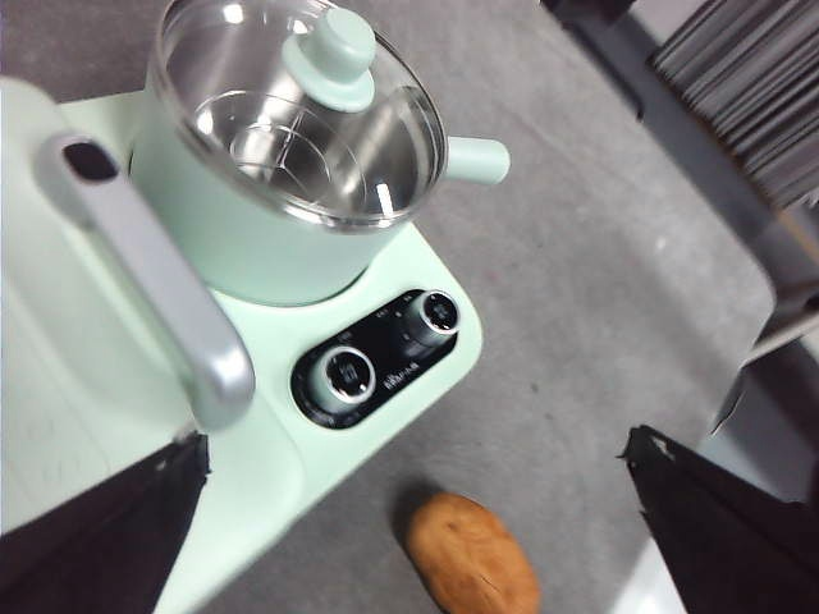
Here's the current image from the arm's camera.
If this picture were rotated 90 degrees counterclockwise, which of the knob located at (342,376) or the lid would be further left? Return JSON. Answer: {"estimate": "the lid"}
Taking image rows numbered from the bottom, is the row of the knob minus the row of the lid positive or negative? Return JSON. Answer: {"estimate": "negative"}
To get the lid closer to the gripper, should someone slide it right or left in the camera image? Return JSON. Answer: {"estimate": "right"}
